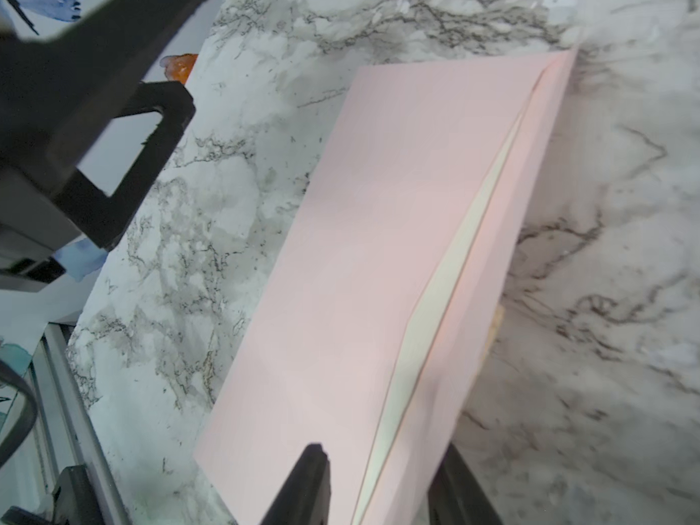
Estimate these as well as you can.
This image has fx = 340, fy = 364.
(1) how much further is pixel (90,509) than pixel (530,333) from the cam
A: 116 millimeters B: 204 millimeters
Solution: A
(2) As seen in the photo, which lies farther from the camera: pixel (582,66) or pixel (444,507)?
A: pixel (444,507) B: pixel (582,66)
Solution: B
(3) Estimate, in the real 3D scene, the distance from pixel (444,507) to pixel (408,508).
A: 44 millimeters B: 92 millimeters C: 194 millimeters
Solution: A
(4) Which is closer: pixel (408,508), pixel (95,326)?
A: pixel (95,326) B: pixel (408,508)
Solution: B
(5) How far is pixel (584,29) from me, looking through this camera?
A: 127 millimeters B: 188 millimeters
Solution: A
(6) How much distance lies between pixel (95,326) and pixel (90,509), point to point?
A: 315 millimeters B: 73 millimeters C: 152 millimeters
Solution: C
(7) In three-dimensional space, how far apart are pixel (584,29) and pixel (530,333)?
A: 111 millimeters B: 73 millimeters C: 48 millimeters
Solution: A
